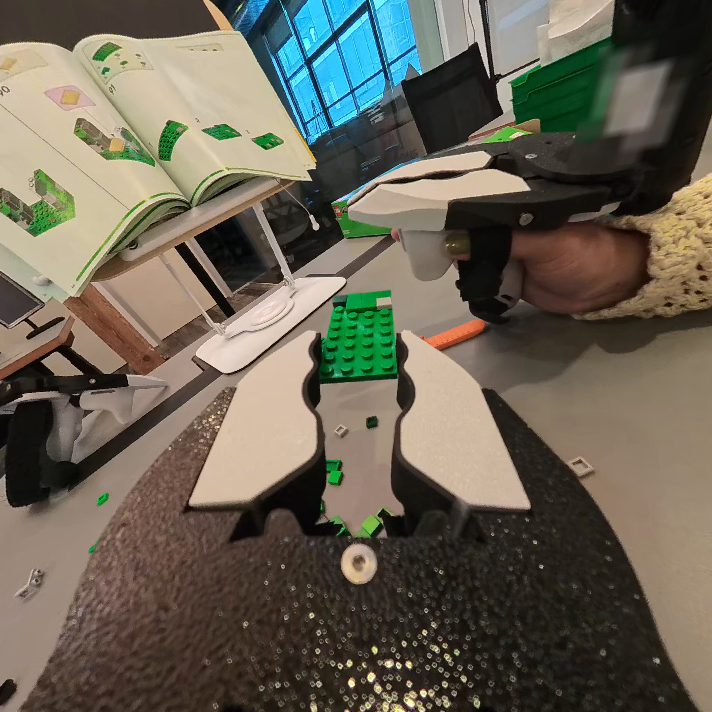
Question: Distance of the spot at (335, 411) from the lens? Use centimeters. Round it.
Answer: 24 cm or so.

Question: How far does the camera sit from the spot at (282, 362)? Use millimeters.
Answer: Close to 105 mm.

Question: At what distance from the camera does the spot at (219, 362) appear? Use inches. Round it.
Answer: Its depth is about 16 in.

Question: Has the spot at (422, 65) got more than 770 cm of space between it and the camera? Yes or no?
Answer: no

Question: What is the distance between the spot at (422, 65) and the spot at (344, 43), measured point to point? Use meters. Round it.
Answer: 1.45 m or so.

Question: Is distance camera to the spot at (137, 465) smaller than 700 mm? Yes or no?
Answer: yes

